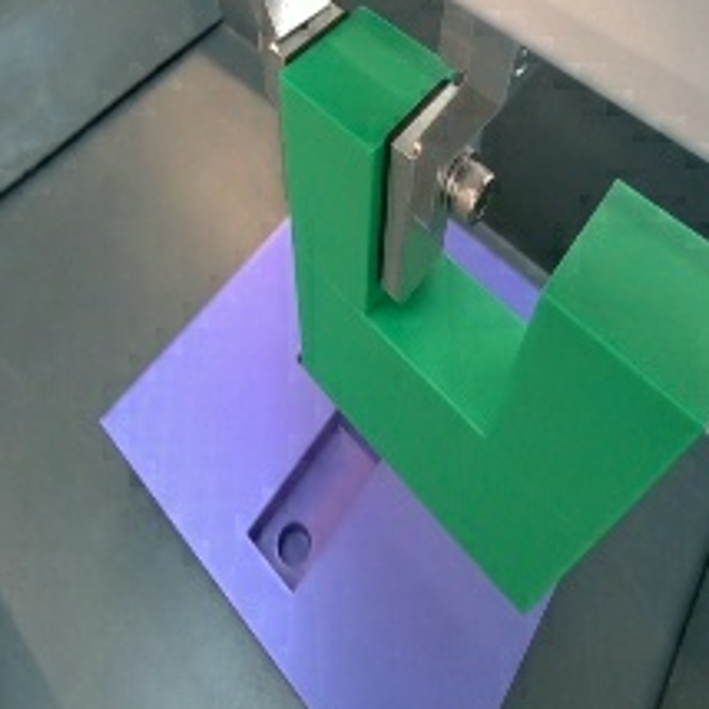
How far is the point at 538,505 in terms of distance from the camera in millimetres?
132

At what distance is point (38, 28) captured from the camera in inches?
16.96

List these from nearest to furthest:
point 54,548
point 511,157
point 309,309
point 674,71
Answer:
1. point 674,71
2. point 309,309
3. point 54,548
4. point 511,157

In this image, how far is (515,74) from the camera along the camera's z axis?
0.333ft

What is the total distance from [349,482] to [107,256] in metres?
0.247

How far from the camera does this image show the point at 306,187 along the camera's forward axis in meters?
0.135

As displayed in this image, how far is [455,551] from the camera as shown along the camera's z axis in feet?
0.889

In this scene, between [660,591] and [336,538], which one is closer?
[336,538]

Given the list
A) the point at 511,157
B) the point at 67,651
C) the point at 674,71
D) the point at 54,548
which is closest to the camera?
the point at 674,71

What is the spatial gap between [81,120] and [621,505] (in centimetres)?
49.3

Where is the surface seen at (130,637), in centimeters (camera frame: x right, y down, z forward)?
(-13.0, 12.4, 29.8)

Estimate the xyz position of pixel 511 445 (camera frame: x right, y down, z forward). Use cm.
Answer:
(3.9, 1.7, 12.9)

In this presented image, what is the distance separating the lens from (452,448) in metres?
0.150

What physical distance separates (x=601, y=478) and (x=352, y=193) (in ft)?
0.234

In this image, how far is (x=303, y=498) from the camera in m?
0.299

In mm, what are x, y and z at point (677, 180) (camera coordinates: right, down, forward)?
(198, -80, 321)

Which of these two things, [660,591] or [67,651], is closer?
[67,651]

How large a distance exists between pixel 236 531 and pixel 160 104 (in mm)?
344

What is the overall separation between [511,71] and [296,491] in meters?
0.233

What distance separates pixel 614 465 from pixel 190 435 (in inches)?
9.23

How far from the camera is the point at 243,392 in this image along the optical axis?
301 mm

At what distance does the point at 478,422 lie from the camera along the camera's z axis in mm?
137
